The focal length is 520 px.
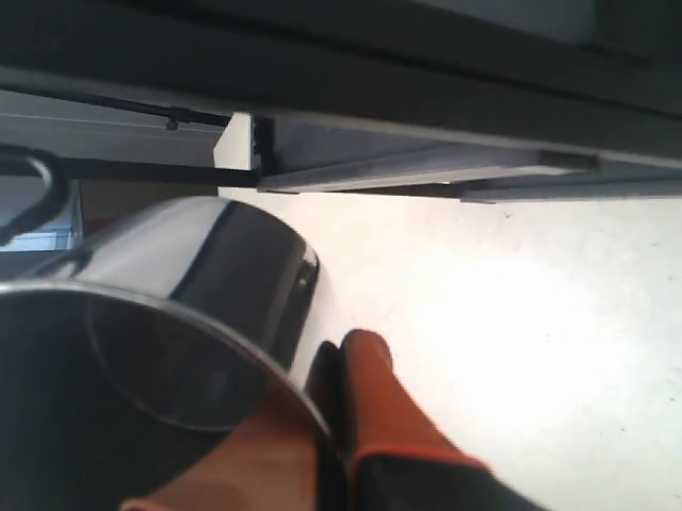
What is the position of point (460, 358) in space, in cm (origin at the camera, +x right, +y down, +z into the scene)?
(9.7, 10.0, 42.3)

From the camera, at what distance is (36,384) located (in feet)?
0.40

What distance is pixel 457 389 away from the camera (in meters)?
0.43

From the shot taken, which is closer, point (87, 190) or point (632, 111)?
point (632, 111)

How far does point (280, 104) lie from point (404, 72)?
0.080 feet

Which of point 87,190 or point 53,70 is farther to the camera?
point 87,190

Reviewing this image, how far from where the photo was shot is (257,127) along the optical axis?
30.6cm

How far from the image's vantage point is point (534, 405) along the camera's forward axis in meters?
0.36

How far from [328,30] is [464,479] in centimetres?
7.0

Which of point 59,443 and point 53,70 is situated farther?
point 59,443

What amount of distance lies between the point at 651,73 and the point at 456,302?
31.4 cm

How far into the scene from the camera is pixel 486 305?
0.40m

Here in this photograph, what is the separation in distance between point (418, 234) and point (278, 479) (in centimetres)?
41.0

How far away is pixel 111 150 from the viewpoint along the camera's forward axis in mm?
1826

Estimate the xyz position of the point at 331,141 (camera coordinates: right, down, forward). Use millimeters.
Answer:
(-3, -41, 232)

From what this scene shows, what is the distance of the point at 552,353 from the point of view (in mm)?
346

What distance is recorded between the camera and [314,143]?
0.25 m

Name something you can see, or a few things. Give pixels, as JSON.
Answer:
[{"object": "mug", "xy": [203, 277]}]
